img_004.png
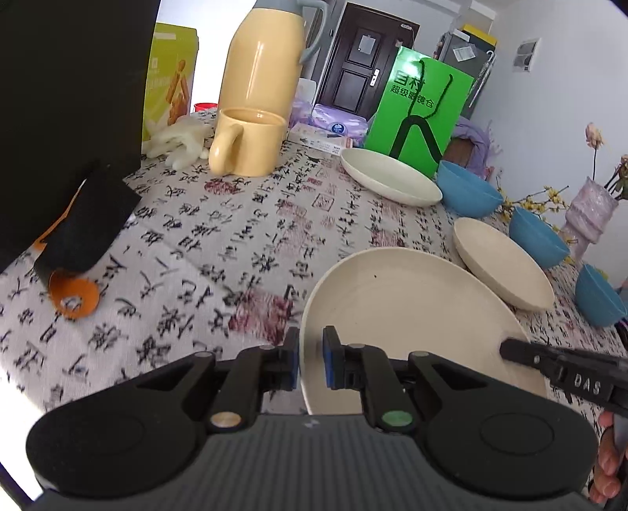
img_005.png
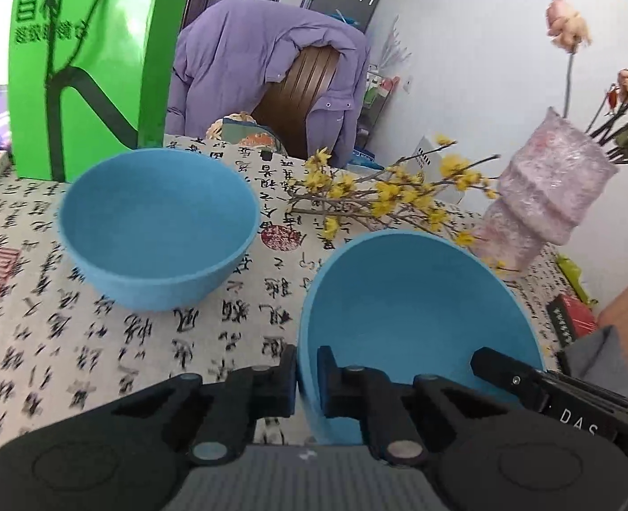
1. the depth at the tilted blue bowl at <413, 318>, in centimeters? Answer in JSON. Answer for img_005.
{"estimate_cm": 21}
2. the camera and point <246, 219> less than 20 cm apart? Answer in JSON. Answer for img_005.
{"estimate": false}
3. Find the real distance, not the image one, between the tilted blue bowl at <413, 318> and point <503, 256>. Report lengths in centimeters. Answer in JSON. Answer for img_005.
{"estimate_cm": 29}
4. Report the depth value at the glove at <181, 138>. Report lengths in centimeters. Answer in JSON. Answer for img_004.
{"estimate_cm": 37}
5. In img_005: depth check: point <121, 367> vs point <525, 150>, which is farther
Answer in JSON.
{"estimate": "point <525, 150>"}
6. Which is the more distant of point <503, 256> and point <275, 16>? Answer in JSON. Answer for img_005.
{"estimate": "point <275, 16>"}
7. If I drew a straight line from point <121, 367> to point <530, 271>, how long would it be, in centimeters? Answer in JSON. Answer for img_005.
{"estimate_cm": 60}
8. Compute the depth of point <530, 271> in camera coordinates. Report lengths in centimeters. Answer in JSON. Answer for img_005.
{"estimate_cm": 50}
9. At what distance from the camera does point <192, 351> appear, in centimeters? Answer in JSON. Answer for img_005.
{"estimate_cm": 22}
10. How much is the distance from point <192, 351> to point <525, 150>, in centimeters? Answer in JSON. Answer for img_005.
{"estimate_cm": 45}
